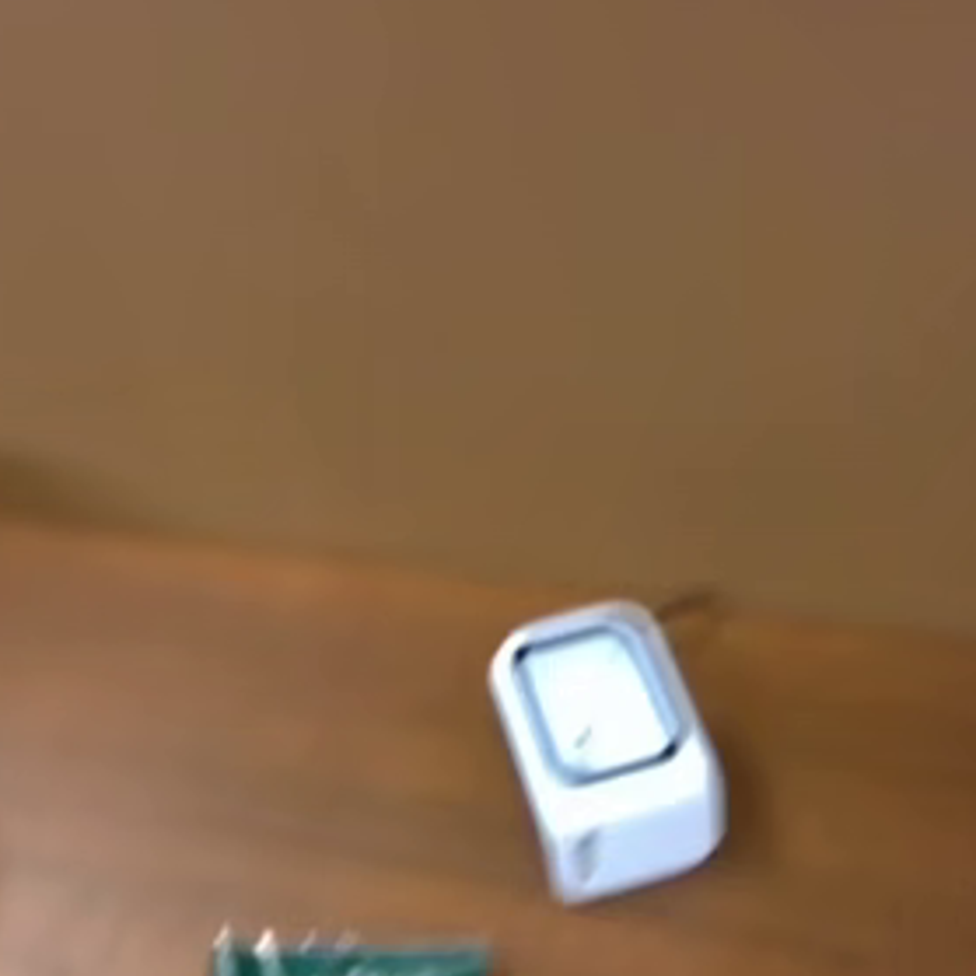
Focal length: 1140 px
<question>How long is the white barcode scanner in actual size?
1: 26.4 cm
2: 14.0 cm
3: 50.0 cm
4: 94.5 cm</question>
<answer>2: 14.0 cm</answer>
<question>Check whether the width of the white barcode scanner is under 23 cm.
1: No
2: Yes</question>
<answer>2: Yes</answer>
<question>what is distance of the white barcode scanner to the camera
1: 55.8 cm
2: 118.1 cm</question>
<answer>1: 55.8 cm</answer>
